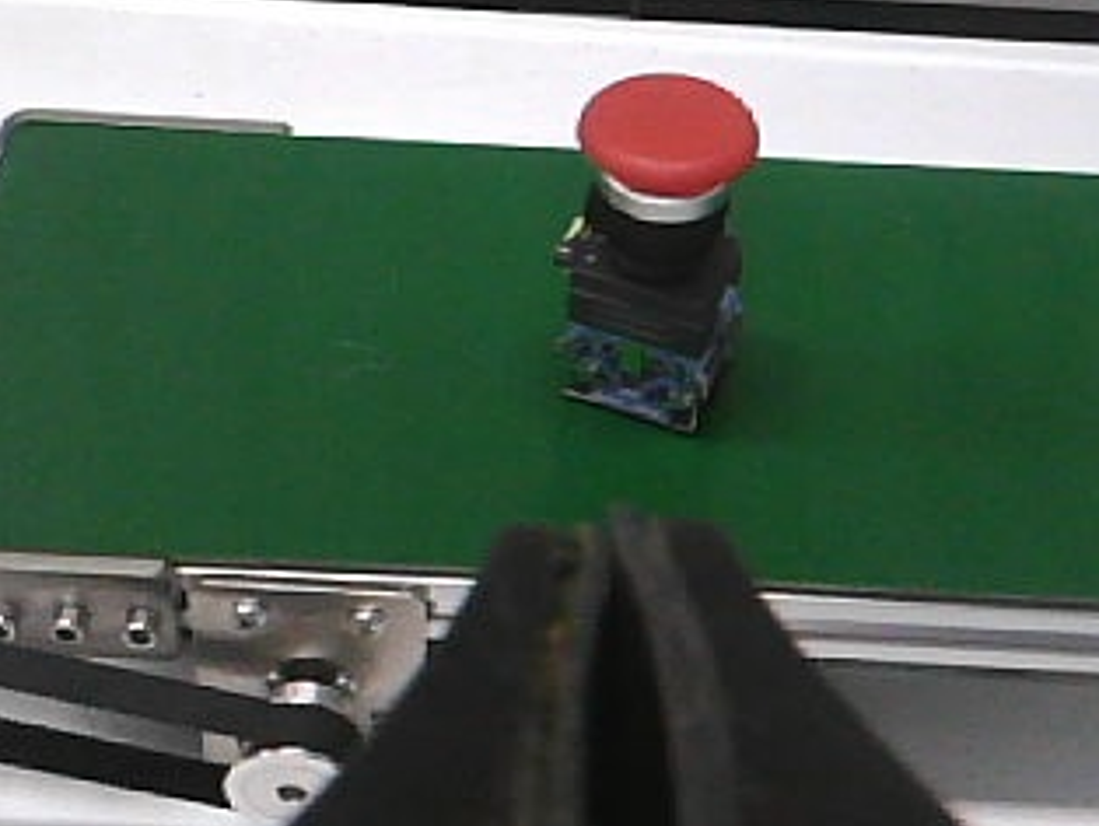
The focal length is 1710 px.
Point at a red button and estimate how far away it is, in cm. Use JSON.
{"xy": [677, 138], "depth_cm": 35.5}
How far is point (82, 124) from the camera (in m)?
0.469
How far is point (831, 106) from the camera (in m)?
0.616
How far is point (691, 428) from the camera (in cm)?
39.0
